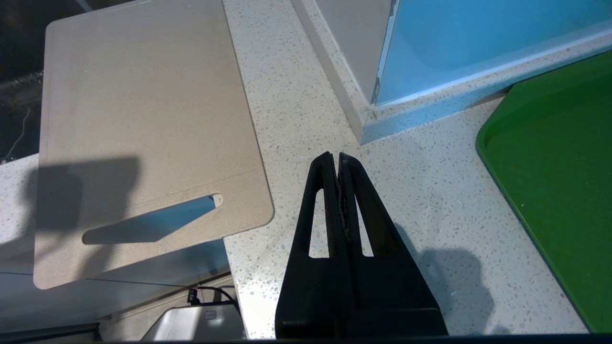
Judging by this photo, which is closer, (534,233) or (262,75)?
(534,233)

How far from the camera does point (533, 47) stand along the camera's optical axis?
300mm

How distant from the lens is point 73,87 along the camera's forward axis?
0.41 metres

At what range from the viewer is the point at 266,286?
28.5cm

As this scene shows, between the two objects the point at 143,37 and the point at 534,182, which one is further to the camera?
the point at 143,37

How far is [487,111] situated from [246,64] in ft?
0.97

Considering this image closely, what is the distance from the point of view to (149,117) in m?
0.37

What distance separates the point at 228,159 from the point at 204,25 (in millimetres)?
217

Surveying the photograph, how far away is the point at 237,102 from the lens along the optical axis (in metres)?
0.37

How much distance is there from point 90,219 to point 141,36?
0.26 metres

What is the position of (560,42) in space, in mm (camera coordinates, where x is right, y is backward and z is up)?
(259, -308, 133)

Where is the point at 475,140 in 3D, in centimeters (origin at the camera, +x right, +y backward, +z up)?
(17.3, -31.2, 3.3)

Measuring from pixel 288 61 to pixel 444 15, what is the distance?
8.51 inches

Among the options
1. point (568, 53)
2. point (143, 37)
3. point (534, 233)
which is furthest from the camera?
point (143, 37)

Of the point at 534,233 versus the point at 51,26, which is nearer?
the point at 534,233

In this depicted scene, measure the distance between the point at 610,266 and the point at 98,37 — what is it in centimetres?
65.0

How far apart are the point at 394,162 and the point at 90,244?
323 mm

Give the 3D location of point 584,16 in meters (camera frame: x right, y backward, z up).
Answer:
(0.261, -0.284, 0.146)

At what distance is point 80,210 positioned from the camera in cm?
32.6

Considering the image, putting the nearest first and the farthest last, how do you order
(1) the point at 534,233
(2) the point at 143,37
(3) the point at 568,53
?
(1) the point at 534,233 → (3) the point at 568,53 → (2) the point at 143,37

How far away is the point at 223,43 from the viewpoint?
414mm

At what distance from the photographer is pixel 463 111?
340 millimetres

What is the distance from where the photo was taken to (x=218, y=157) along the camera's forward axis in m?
0.34
